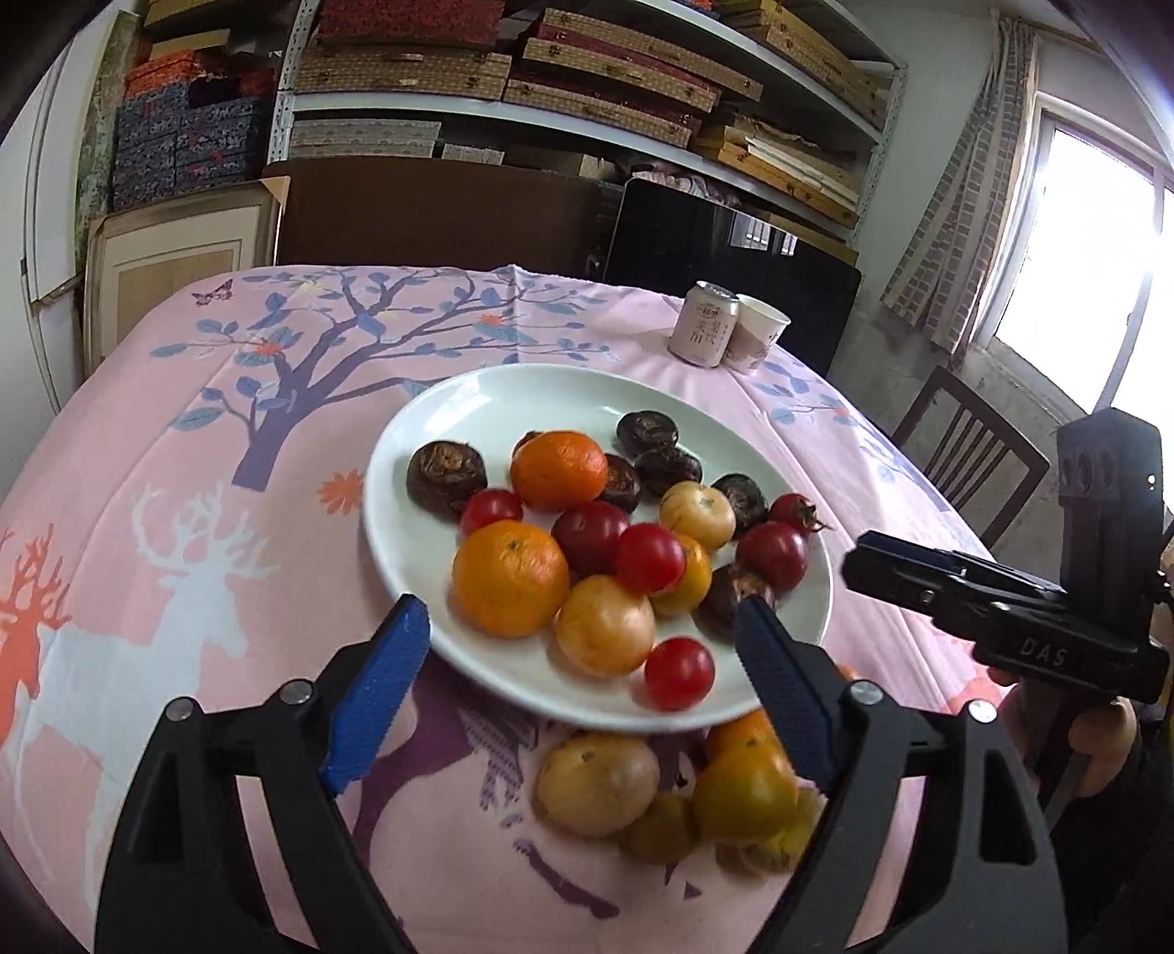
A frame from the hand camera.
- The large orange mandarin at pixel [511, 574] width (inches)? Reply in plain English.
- The width across the large orange mandarin at pixel [511, 574] works out to 1.8 inches.
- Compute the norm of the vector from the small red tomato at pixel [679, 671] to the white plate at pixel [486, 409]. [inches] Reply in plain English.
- From the small red tomato at pixel [679, 671] to the white plate at pixel [486, 409] it is 7.9 inches.
